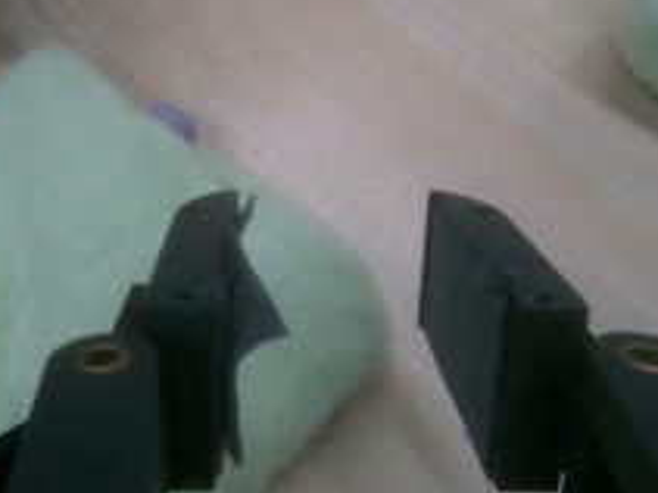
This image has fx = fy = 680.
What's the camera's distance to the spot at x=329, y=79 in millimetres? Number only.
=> 171
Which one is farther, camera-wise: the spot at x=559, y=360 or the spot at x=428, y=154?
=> spot at x=428, y=154
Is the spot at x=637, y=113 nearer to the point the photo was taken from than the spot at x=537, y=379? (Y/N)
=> N
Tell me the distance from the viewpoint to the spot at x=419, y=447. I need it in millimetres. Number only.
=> 135
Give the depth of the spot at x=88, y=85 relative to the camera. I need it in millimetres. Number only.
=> 154
